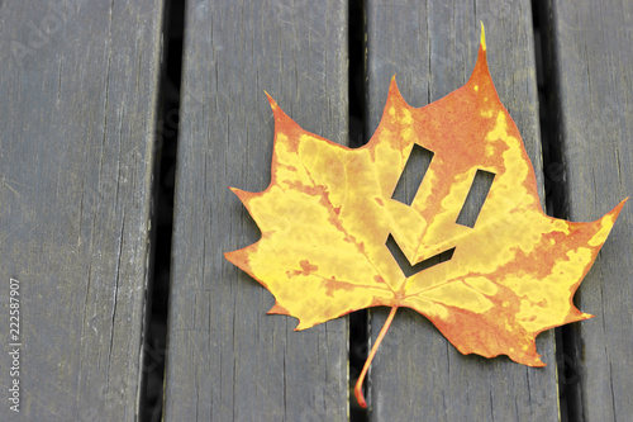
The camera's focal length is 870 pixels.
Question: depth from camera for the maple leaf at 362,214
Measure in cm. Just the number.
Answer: 37.5

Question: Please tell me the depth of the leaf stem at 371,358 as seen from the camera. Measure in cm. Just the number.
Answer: 37.0

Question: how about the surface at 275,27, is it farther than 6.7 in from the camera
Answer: yes

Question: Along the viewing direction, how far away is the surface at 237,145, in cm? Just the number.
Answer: 40.3

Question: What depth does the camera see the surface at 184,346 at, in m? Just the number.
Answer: 0.381

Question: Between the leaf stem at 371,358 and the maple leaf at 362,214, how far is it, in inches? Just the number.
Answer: 2.4

